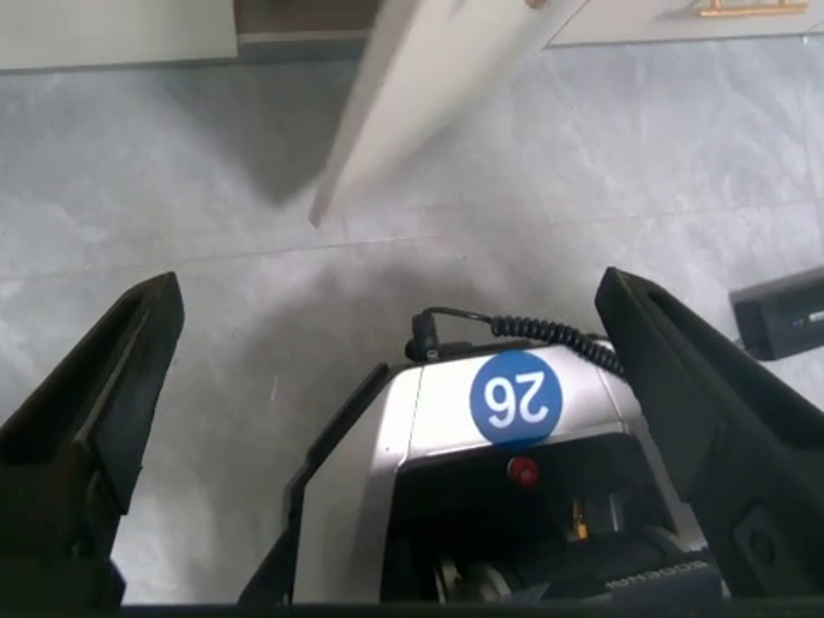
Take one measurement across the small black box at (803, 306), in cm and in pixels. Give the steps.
True span ≈ 9.8 cm
Endpoints: (797, 284), (816, 346)
Span in pixels = √((816 − 797)² + (346 − 284)²) = 65 px
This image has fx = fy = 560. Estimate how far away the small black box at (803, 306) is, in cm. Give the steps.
Depth = focal length × true span / span in pixels = 560 × 9.8 / 65 = 84.4 cm
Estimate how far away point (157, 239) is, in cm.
71.6
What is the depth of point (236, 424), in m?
0.73
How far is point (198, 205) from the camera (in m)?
0.72
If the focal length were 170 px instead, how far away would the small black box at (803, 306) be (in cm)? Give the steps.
Depth = focal length × true span / span in pixels = 170 × 9.8 / 65 = 25.6 cm
